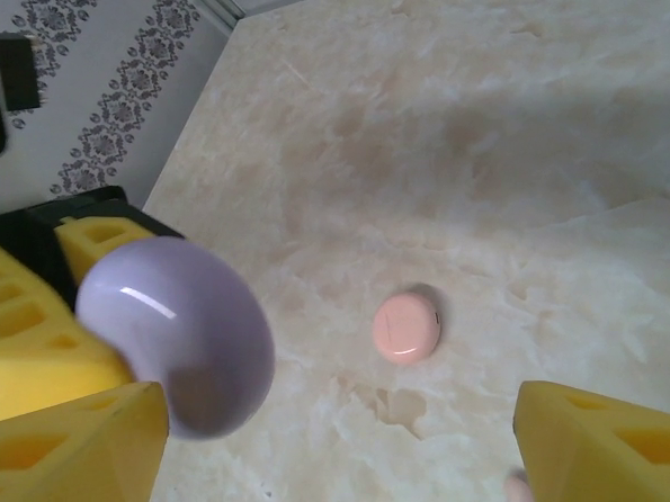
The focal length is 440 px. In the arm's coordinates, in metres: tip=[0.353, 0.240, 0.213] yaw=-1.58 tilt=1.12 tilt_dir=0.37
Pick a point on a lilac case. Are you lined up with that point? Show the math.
Lilac case: at (181, 333)
Where the gripper would land, going straight down: (568, 460)
Offset right in the image ≈ -0.017 m
Offset up in the image ≈ 0.011 m
Image right, in the arm's axes = (cos(yaw), sin(yaw)) = (cos(-1.58), sin(-1.58)) = (-0.009, -1.000)
Image up, in the arm's axes = (-sin(yaw), cos(yaw)) = (1.000, -0.009)
Move = offset right * image right + offset up * image up = -0.017 * (-0.009, -1.000) + 0.011 * (1.000, -0.009) = (0.011, 0.017) m
New position = tip + move = (0.353, 0.240) + (0.011, 0.017) = (0.364, 0.257) m
Length of the move = sqrt(0.011^2 + 0.017^2) = 0.02025 m
Lined up (within 0.02 m)? 0.02025 >= 0.02, so no
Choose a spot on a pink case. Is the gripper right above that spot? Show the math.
Pink case: at (407, 325)
Where the gripper would land, going straight down: (568, 460)
Offset right in the image ≈ -0.077 m
Offset up in the image ≈ 0.085 m
Image right, in the arm's axes = (cos(yaw), sin(yaw)) = (cos(-1.58), sin(-1.58)) = (-0.009, -1.000)
Image up, in the arm's axes = (-sin(yaw), cos(yaw)) = (1.000, -0.009)
Move = offset right * image right + offset up * image up = -0.077 * (-0.009, -1.000) + 0.085 * (1.000, -0.009) = (0.086, 0.076) m
New position = tip + move = (0.353, 0.240) + (0.086, 0.076) = (0.439, 0.316) m
Length of the move = sqrt(0.086^2 + 0.076^2) = 0.115 m
Lined up (within 0.02 m)? 0.115 >= 0.02, so no
